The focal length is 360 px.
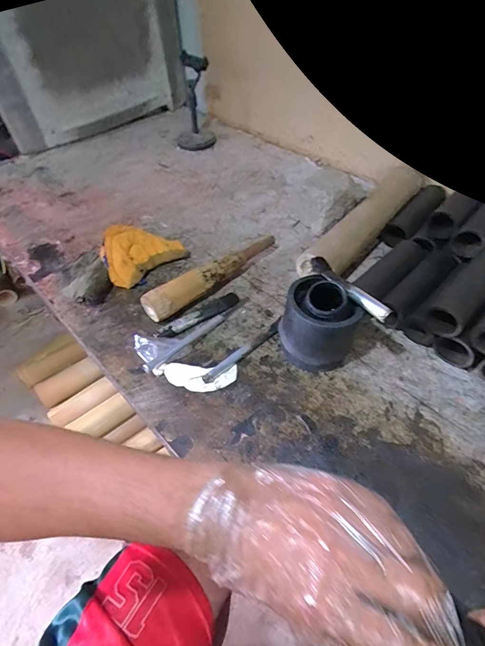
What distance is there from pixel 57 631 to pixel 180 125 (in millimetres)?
1166

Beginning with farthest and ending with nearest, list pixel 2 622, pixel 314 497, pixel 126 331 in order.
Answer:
1. pixel 2 622
2. pixel 126 331
3. pixel 314 497

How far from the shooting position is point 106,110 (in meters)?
1.059

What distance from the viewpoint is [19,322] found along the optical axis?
4.193 ft

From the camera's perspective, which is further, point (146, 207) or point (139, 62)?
point (139, 62)

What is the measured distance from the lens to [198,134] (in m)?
1.028

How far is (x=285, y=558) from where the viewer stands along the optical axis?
0.200 meters

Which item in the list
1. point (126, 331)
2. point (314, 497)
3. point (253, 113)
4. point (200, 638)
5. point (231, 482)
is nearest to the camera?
point (314, 497)

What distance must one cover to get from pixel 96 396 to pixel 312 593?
88.7 centimetres

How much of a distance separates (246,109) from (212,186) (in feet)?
1.051

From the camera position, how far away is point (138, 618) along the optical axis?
15.42 inches

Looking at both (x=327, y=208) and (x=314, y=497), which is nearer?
(x=314, y=497)

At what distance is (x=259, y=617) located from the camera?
0.763 m

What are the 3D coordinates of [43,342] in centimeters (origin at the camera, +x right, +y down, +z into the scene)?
(-69.7, 6.8, 125.6)

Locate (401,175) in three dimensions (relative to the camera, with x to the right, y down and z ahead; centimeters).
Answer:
(32.6, -30.3, 73.4)

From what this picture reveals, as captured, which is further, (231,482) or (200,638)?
(200,638)

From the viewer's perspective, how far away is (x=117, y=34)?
3.283 feet

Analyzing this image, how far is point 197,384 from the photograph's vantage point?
1.649ft

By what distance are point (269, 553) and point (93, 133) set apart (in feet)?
3.614

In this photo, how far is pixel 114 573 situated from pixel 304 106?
3.411 feet

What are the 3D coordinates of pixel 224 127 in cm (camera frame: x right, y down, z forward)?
(-5.7, -61.3, 111.8)

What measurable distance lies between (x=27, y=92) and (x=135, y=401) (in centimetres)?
88.0

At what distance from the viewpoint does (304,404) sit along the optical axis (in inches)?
19.32
